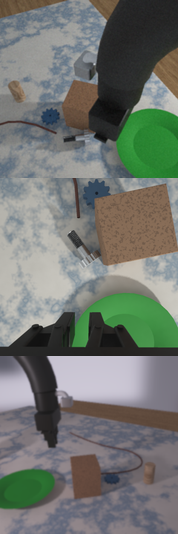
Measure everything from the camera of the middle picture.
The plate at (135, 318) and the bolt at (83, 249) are 15.4 cm apart.
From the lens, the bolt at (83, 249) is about 20.9 cm away.
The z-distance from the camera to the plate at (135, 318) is 23.0 cm.
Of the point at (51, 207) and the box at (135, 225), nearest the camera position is the box at (135, 225).
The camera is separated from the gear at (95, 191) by 22.2 cm.
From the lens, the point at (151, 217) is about 13.7 cm away.
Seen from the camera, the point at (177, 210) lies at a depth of 22.4 cm.
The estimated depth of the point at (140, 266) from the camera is 23.1 cm.
